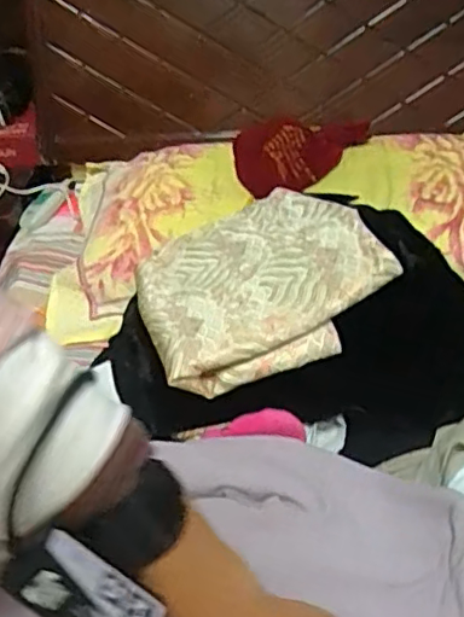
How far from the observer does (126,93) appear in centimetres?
115.3

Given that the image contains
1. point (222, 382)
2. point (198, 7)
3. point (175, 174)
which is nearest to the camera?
point (222, 382)

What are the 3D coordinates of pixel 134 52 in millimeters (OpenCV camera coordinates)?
(-159, -418, 1128)

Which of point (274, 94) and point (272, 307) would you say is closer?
point (272, 307)

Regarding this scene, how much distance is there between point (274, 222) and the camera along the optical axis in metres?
0.763

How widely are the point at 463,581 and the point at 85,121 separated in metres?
0.941

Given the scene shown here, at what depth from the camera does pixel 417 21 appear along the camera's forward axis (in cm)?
112.6

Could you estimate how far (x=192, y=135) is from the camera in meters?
1.144

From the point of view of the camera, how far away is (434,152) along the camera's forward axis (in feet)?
3.324

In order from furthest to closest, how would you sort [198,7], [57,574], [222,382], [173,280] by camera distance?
[198,7]
[173,280]
[222,382]
[57,574]

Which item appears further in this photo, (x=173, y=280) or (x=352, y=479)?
(x=173, y=280)

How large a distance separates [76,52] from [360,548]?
93.2 centimetres

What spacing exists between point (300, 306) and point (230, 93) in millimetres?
628

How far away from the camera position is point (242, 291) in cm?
68.6

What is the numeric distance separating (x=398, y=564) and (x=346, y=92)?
0.837 meters

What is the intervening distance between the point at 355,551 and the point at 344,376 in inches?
8.06

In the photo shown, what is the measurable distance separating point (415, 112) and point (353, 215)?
537mm

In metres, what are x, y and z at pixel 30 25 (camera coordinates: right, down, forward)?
(-0.338, -0.474, 1.155)

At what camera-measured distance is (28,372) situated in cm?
30.2

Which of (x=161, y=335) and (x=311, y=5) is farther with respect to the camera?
(x=311, y=5)

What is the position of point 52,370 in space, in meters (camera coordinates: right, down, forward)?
(-0.081, 0.028, 0.307)

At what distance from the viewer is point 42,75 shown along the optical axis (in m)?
1.189

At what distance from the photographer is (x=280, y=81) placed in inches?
46.38
